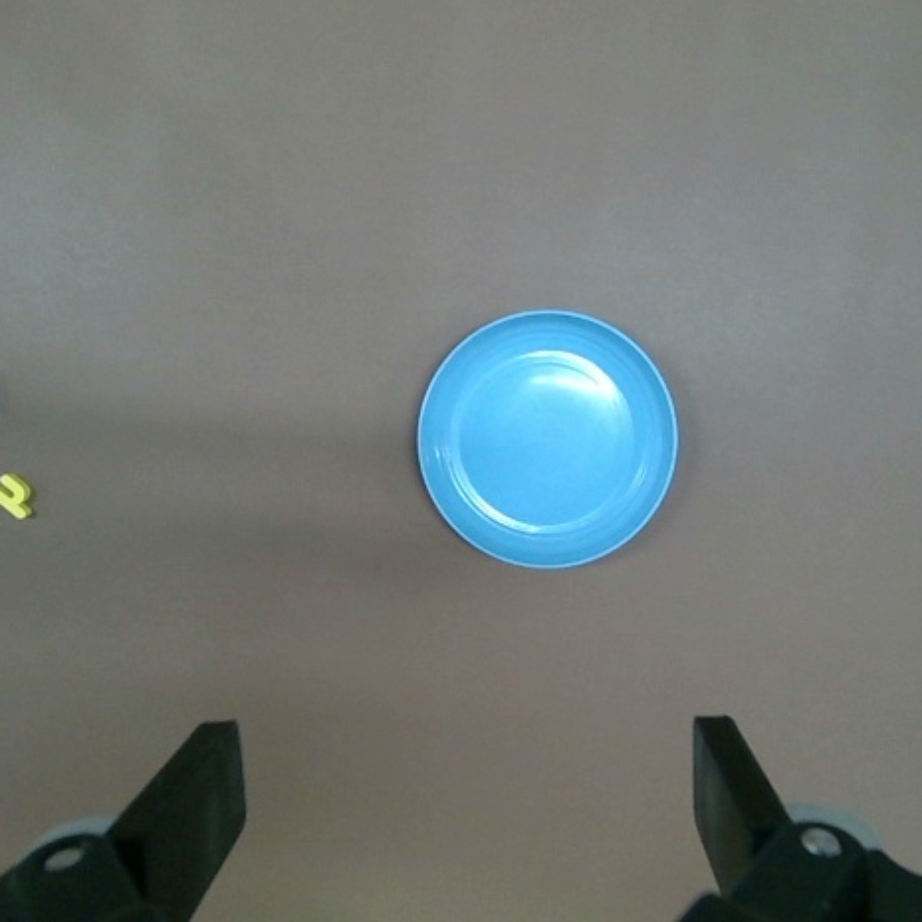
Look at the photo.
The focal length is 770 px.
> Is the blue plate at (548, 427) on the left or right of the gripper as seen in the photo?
right
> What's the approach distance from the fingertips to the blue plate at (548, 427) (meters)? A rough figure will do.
0.44
